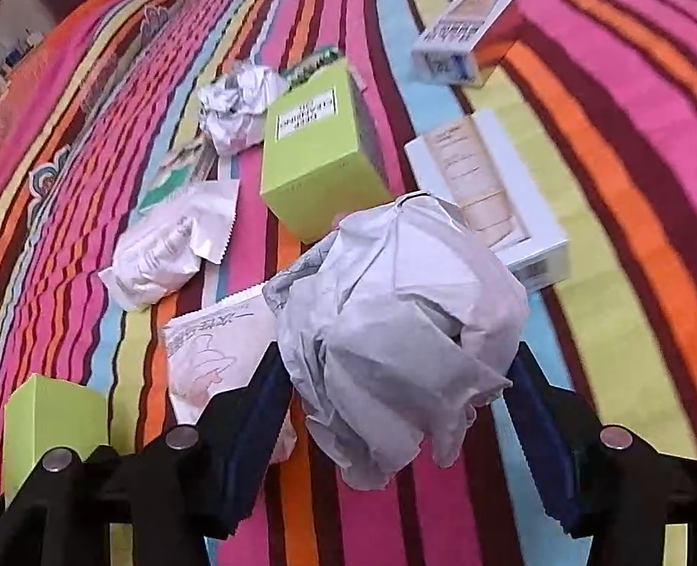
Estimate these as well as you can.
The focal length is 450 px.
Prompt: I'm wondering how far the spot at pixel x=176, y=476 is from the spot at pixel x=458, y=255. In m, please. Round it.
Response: About 0.07 meters.

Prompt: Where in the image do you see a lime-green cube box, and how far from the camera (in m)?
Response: x=316, y=156, 0.21 meters

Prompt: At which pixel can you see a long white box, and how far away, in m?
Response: x=502, y=196, 0.17 meters

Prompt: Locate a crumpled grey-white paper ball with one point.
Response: x=400, y=319

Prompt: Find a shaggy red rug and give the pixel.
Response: No shaggy red rug in this image.

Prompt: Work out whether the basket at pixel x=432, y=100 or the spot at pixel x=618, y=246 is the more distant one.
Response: Not in view.

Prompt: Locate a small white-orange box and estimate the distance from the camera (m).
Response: x=465, y=40, 0.24 meters

